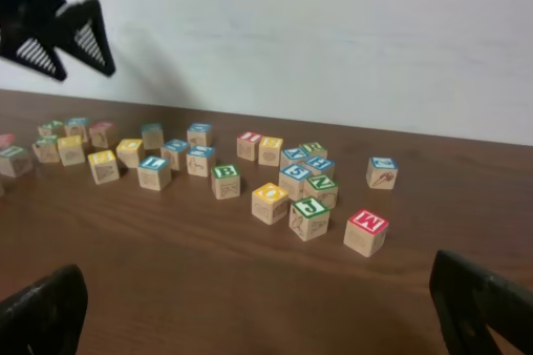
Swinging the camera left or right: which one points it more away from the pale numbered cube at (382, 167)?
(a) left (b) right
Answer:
(a) left
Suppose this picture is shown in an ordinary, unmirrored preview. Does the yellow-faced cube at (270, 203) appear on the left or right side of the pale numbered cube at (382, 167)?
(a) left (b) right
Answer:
(a) left
